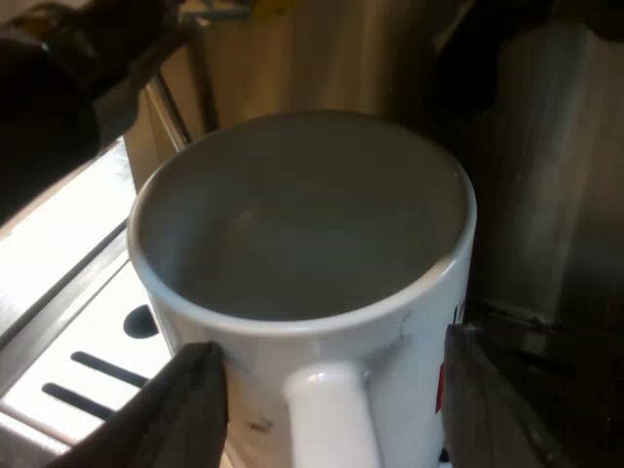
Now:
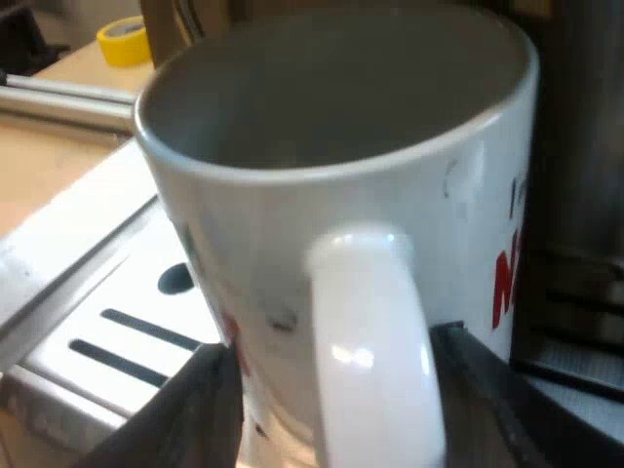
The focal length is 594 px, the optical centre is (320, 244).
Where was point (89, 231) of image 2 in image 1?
[52, 265]
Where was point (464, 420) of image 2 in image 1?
out of view
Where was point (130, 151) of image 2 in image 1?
[88, 177]
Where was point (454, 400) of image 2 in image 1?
out of view
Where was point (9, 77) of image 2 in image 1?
out of view
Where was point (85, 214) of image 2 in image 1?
[47, 246]
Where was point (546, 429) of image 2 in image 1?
on the gripper
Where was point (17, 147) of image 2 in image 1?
out of view
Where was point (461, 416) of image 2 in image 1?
out of view
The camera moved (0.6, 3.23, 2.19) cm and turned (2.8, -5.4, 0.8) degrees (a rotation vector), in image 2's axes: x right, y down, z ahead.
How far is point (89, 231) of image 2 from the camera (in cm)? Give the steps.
In image 1: (52, 265)
Lens distortion: small
Corrected for the turn = (52, 265) rotated by (-2.8, 5.4, -0.8) degrees = (117, 296)
Shift in y = 296 − 231 = 65 px
Pixels from centre = 296 − 244 = 52 px
Depth = (focal length × move down − pixels from centre × move ahead) ÷ shift = (594 × 3.23 − 52 × 2.19) ÷ 65 = (1918.62 − 113.88) ÷ 65 = 1804.74 ÷ 65 = 27.8 cm
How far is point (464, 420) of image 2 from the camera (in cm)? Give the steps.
In image 1: out of view, so can't triangulate
Depth ≈ 9.9 cm
